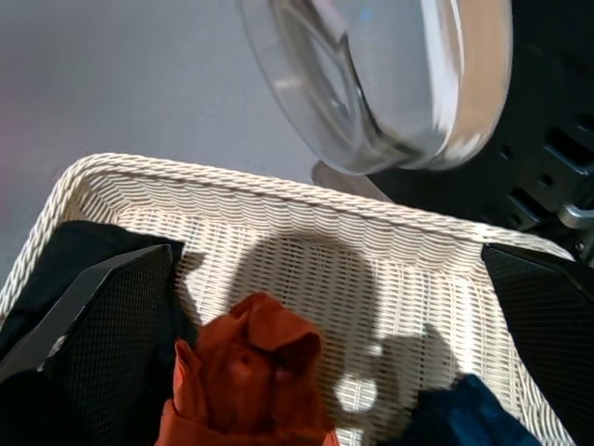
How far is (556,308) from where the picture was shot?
7.3 centimetres

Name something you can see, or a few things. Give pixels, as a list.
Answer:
- navy garment (464, 409)

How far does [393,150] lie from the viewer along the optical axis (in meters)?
0.249
